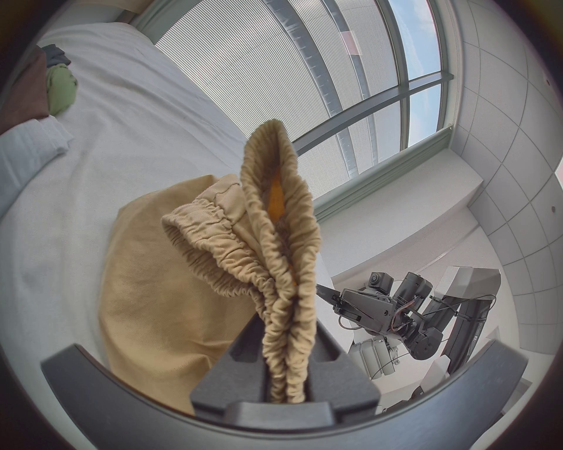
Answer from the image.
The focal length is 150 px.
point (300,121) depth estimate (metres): 1.18
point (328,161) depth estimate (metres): 1.48
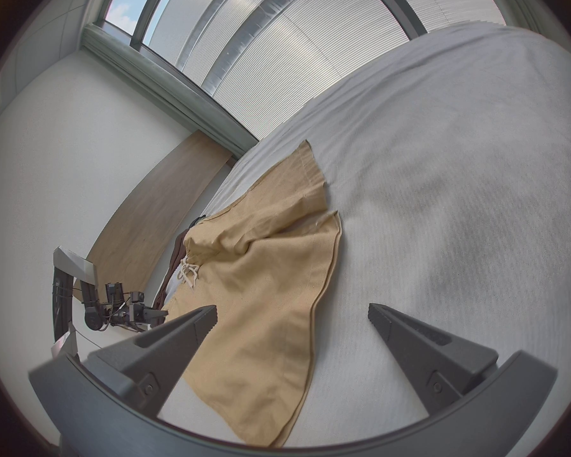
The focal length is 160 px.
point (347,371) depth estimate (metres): 0.07
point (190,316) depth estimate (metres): 0.07
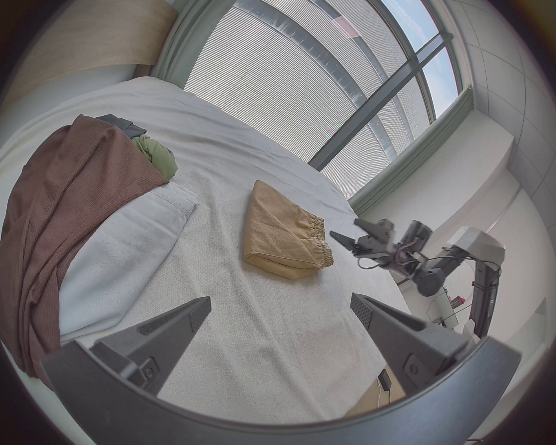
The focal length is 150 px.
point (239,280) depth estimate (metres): 0.25
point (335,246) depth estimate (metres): 0.56
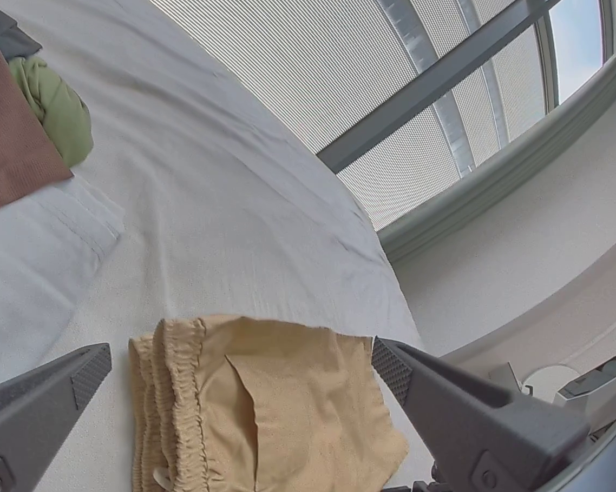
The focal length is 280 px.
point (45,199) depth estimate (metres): 0.14
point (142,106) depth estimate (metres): 0.33
